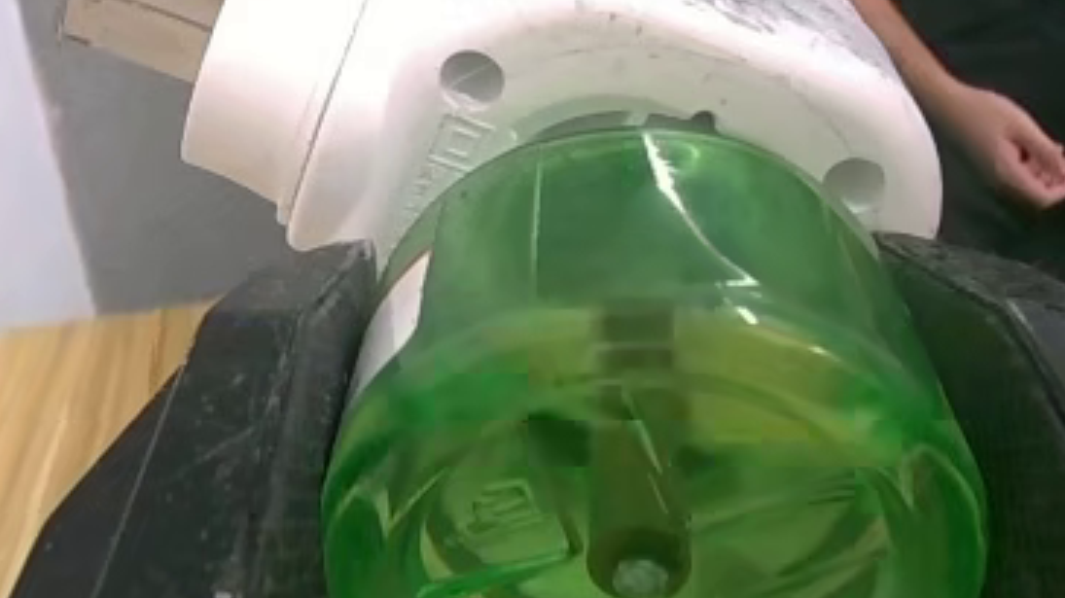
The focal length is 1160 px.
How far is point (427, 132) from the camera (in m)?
0.096
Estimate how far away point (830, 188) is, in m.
0.099
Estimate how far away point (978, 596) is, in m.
0.075
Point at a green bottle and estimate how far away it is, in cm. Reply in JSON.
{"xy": [655, 500], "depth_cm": 7.1}
